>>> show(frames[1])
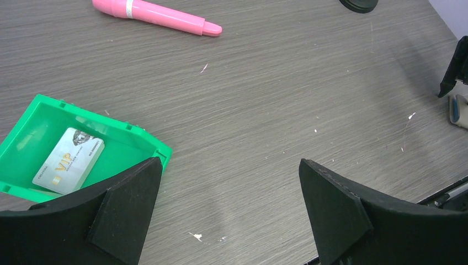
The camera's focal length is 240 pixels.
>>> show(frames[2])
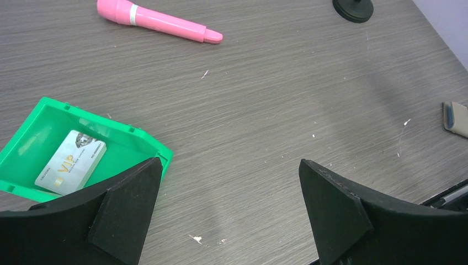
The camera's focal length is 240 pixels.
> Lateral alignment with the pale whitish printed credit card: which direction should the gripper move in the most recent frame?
left
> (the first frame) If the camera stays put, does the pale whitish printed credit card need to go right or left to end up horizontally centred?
right
